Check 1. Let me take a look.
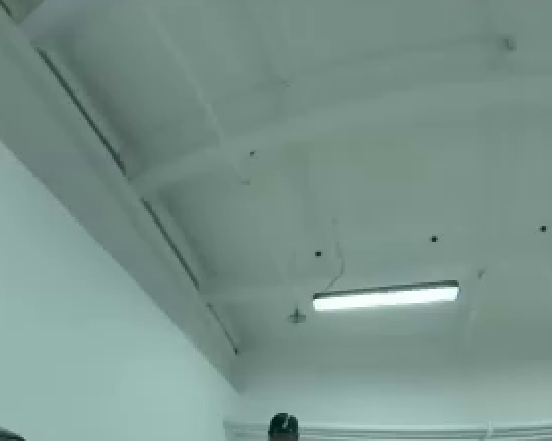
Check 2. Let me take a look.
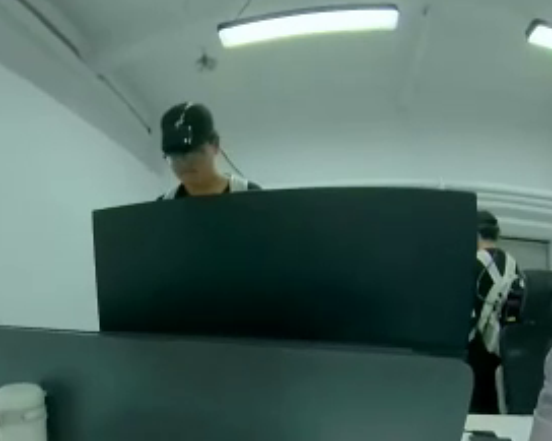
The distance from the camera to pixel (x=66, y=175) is 1.93 m.
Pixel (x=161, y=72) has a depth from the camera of 3.18 m.
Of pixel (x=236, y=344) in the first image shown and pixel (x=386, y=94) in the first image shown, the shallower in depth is pixel (x=386, y=94) in the first image shown.
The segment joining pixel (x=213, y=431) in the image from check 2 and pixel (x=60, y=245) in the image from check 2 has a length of 1.96 m.
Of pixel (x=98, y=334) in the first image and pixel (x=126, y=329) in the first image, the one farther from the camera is pixel (x=126, y=329) in the first image.
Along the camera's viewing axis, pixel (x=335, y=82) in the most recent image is 3.50 m out.
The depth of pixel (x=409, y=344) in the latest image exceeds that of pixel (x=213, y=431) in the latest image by 0.16 m.
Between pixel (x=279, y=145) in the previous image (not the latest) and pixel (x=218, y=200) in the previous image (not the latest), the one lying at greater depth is pixel (x=218, y=200) in the previous image (not the latest).
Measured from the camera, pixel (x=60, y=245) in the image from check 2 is 1.69 m away.
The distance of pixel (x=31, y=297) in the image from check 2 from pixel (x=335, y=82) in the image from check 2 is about 3.50 m.
